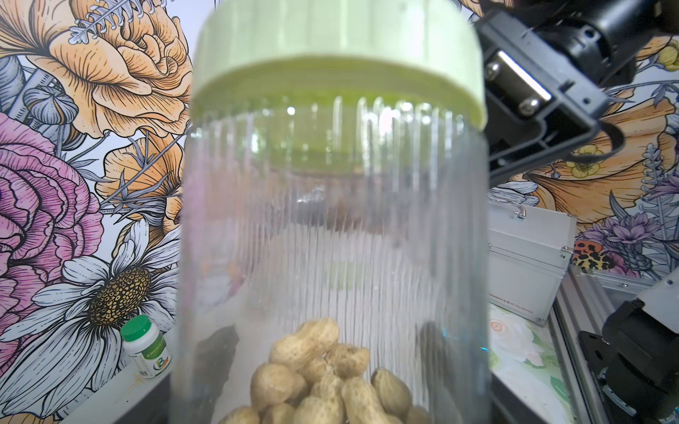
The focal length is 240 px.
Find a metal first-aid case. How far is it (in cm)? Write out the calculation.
Position in the image: (531, 234)
Endpoints: (511, 309), (534, 207)
Span in the image = sqrt((534 - 511)**2 + (309 - 207)**2) = 105 px
True span ~ 20.9 cm
Depth = focal length * true span / span in the image = 240 * 20.9 / 105 = 47.8 cm
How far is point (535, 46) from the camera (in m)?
0.10
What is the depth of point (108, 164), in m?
0.41
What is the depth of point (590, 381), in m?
0.36
